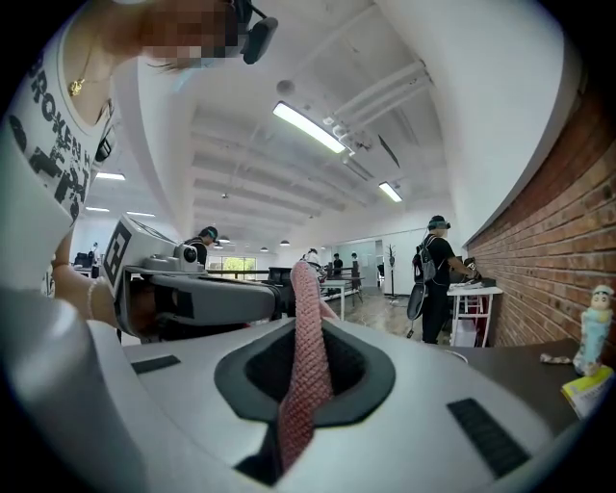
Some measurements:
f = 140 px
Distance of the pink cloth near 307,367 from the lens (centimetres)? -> roughly 6.6 cm
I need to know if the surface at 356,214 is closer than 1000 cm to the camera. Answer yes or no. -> yes
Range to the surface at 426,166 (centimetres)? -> roughly 260.8 cm
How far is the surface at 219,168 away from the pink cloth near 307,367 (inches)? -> roughly 163.3 in
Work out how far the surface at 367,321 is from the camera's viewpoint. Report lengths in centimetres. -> roughly 284.7 cm
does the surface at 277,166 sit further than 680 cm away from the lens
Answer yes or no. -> no
